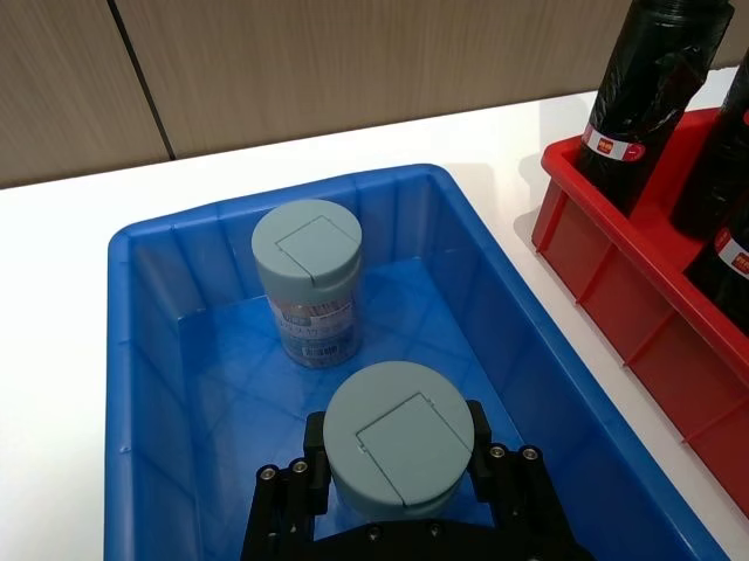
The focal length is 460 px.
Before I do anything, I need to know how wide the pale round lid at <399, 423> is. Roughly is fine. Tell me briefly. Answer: 50 mm
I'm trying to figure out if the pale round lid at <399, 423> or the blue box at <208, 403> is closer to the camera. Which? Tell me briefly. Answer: The pale round lid, by the look of it.
